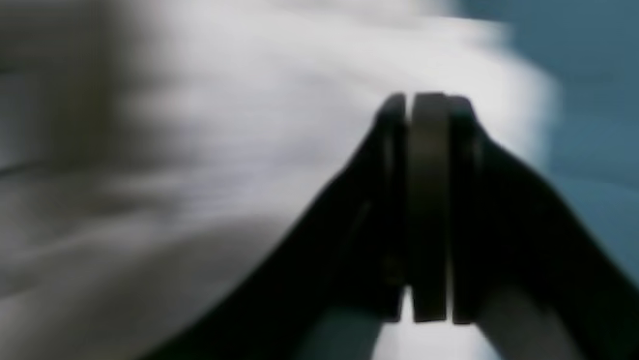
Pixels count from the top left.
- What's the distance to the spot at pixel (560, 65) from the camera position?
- about 8.4 inches
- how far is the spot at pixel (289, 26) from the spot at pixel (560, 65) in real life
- about 4.7 inches
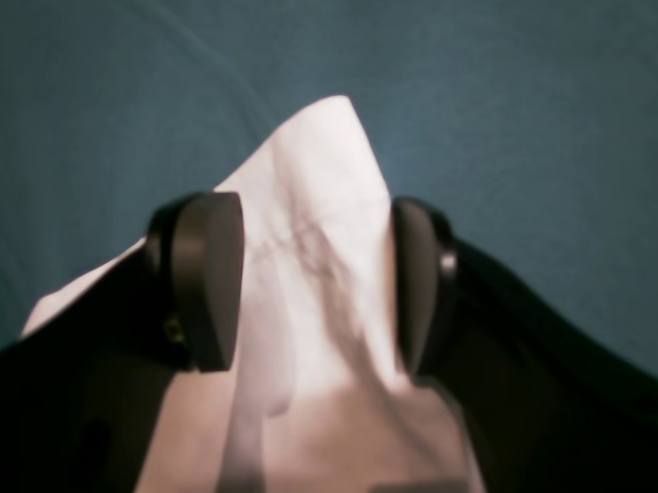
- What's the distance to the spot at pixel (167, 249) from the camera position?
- about 3.2 inches
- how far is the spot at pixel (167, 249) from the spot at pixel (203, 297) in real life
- about 0.5 inches
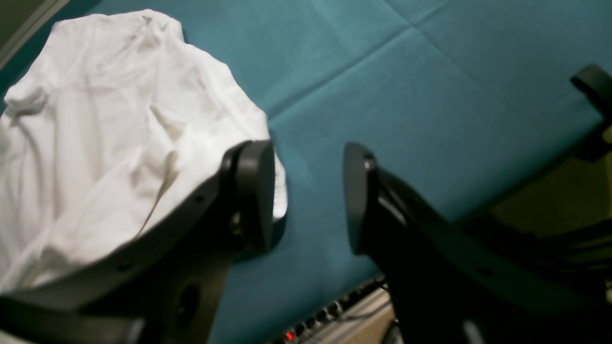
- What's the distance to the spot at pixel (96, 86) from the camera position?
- about 13.4 inches
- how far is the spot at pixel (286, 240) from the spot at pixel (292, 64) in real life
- about 7.2 inches
